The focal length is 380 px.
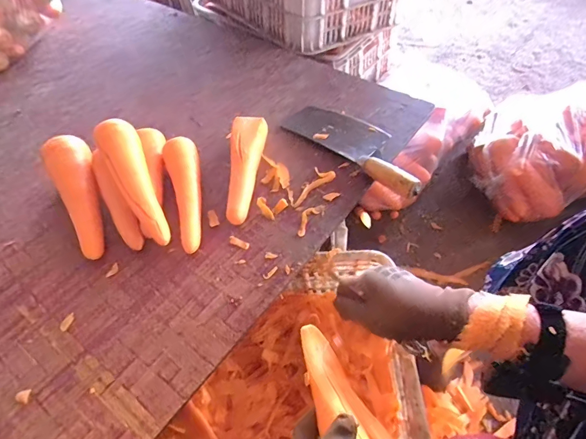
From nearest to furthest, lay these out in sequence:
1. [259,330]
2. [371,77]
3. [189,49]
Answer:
[259,330], [189,49], [371,77]

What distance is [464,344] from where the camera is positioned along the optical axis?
0.338 metres

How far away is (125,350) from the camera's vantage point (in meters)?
0.451

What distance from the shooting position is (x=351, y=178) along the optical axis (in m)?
0.561

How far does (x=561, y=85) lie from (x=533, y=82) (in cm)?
10.8

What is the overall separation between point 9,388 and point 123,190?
25.3 centimetres

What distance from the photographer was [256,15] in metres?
0.866

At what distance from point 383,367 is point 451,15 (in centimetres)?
141.4

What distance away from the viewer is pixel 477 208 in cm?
93.4

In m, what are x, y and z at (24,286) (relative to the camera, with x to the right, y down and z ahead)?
(-0.346, 0.087, 0.518)

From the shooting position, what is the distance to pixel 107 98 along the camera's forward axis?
0.745 meters

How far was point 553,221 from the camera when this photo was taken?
807 millimetres

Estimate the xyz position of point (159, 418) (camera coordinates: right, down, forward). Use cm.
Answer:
(-13.7, 20.6, 40.4)

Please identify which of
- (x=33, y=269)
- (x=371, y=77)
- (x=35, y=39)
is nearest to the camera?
(x=33, y=269)

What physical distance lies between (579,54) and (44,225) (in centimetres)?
157.7

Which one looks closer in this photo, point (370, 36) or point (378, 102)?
point (378, 102)

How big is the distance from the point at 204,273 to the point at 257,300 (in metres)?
0.082

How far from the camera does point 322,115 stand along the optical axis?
2.133ft

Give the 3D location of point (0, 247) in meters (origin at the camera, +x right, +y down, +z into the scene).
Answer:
(-0.409, 0.039, 0.564)

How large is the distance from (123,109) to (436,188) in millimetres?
749

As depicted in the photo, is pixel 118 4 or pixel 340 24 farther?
pixel 118 4

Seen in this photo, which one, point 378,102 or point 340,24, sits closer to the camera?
point 378,102

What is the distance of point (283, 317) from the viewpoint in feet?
2.119
